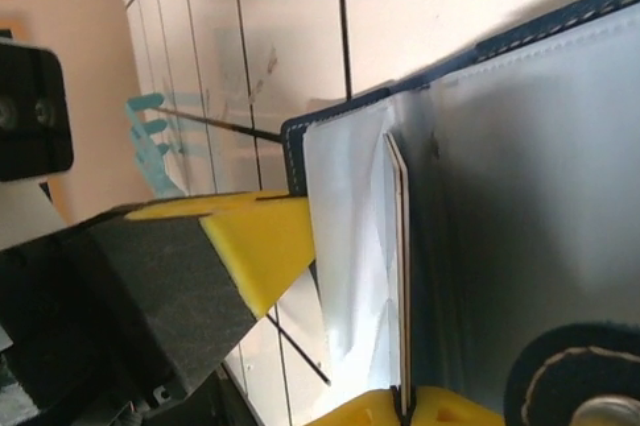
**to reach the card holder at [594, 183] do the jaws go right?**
yes

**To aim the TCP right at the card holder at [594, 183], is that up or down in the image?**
That's a move up.

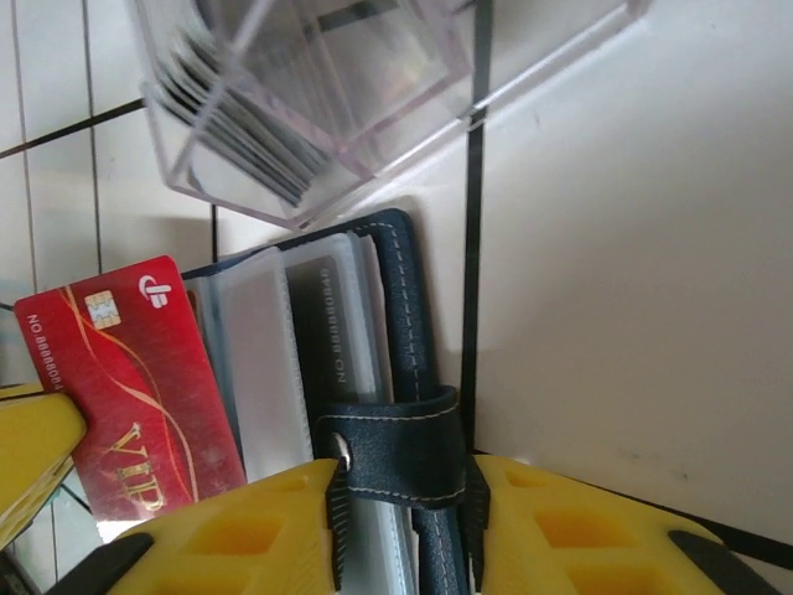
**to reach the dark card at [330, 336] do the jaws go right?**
no

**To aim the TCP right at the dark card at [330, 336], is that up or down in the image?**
That's a move up.

